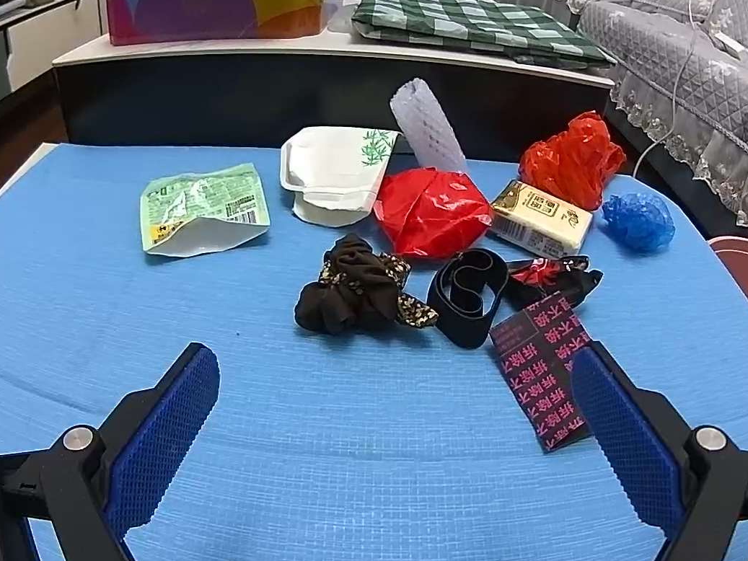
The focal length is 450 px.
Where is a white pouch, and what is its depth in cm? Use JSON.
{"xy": [334, 169], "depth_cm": 32.8}
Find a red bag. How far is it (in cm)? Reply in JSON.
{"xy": [434, 214], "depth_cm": 29.8}
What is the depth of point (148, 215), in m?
0.29
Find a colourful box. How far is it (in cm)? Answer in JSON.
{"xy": [234, 2], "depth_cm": 36.9}
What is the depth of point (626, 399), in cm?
7.9
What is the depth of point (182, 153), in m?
0.40
